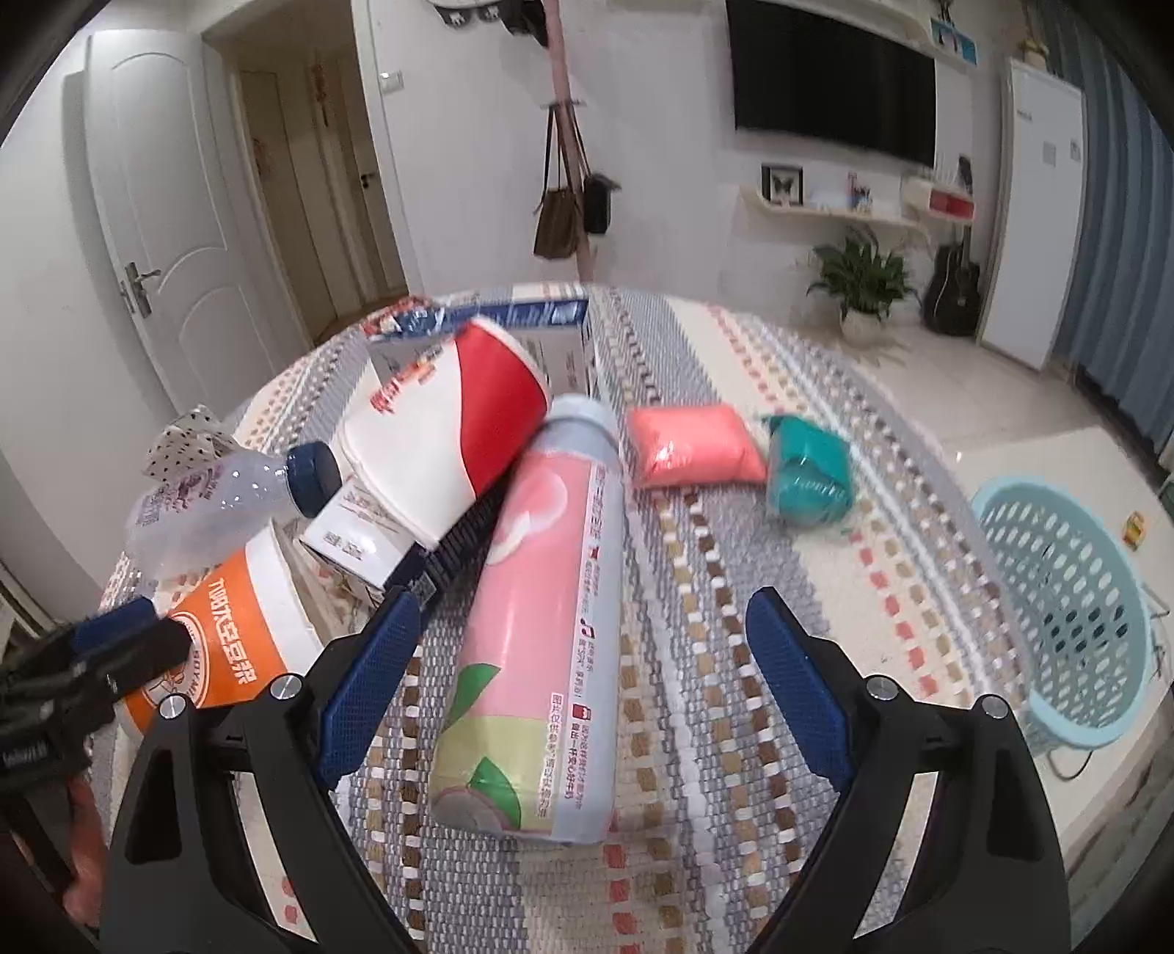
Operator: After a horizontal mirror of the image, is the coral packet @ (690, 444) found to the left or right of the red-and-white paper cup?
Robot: left
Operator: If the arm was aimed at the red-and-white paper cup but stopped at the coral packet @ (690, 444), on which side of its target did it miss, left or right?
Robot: right
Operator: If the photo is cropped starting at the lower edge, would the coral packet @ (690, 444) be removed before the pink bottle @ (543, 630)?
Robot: no
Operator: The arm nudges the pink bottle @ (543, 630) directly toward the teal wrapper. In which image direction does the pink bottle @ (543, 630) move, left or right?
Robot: right
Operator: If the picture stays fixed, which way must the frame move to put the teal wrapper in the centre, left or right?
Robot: right
